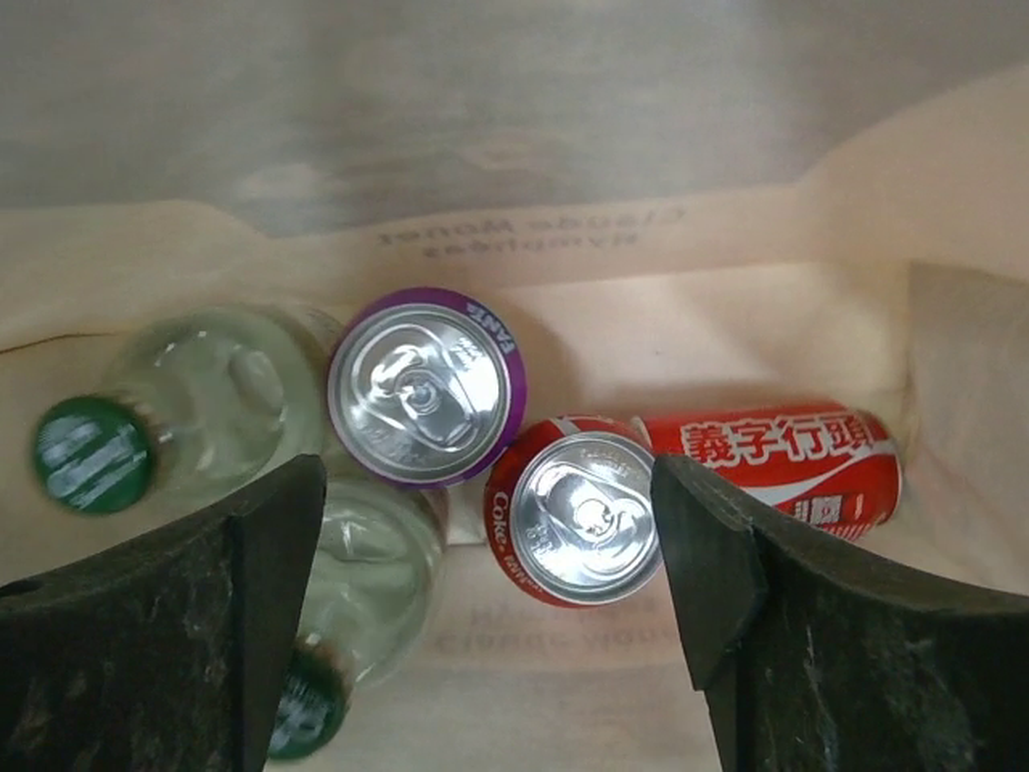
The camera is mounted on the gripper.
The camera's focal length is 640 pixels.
Q1. With left and right reversed by mistake, which of the upright red Coke can seen at (582, 518) or the purple can seen at (426, 386) would be picked as 'the one on the left'?
A1. the upright red Coke can

Q2. Suppose the purple can seen at (426, 386) was accidentally set down in the upright red Coke can seen at (582, 518)'s spot. To return it, should it go left or right in this view?
A2. left

